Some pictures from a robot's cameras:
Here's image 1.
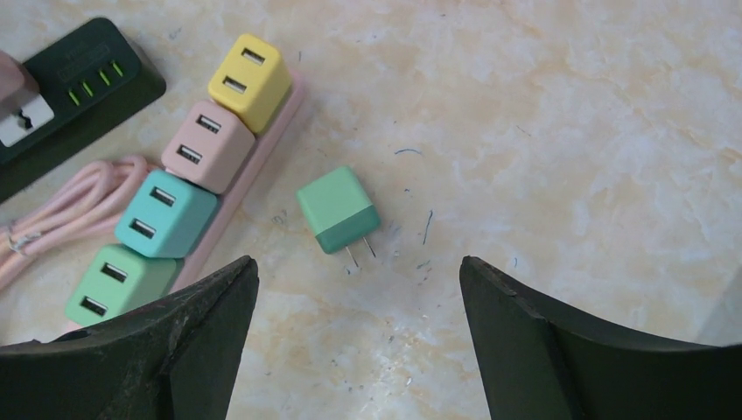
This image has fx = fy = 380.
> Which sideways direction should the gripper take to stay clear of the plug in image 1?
right
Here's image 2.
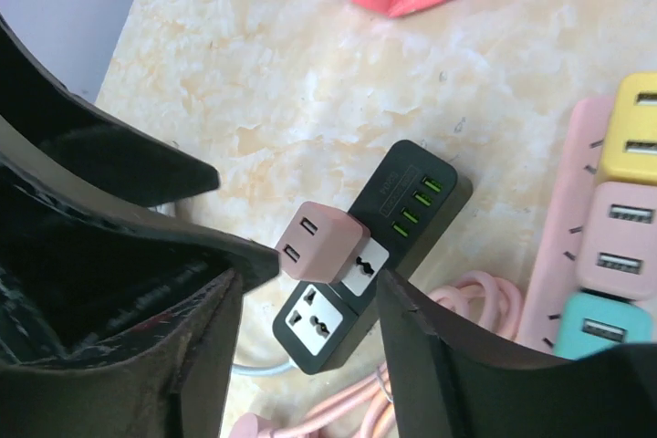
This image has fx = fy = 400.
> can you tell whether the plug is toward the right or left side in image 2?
right
